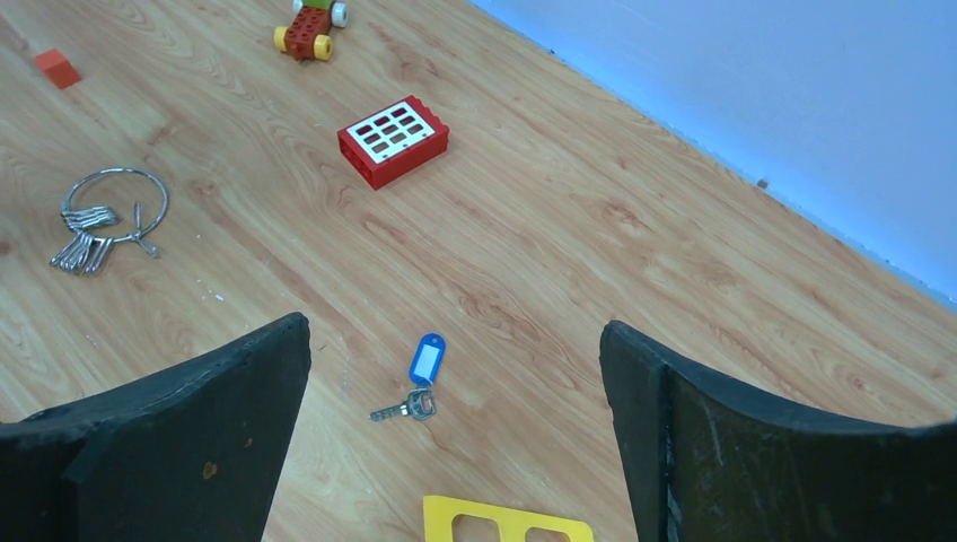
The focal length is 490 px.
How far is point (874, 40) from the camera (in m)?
0.43
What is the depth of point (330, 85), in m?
0.56
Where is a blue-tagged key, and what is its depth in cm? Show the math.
Location: (430, 352)
Endpoints: (417, 385), (436, 335)
Span in the image = √((436 - 417)² + (385 - 335)²) = 53 px
Actual span ≈ 4.7 cm
Distance from the camera = focal length · actual span / span in the image = 490 · 4.7 / 53 = 43.5 cm
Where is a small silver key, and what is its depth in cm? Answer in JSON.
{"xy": [416, 407], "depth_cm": 40.1}
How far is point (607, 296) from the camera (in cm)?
47.2
